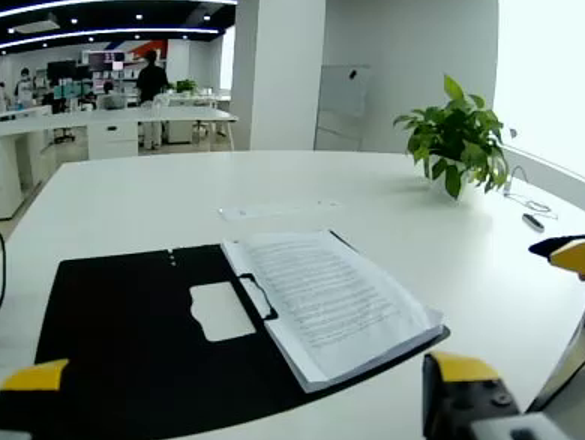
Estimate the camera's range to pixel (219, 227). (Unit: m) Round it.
Maybe 0.58 metres.
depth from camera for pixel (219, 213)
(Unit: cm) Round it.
That's 64 centimetres.
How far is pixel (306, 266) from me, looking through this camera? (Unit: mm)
Approximately 464 millimetres.
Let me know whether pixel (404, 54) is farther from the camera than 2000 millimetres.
yes
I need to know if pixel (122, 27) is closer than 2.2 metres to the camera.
no
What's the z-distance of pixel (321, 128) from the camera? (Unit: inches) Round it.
155 inches from the camera.
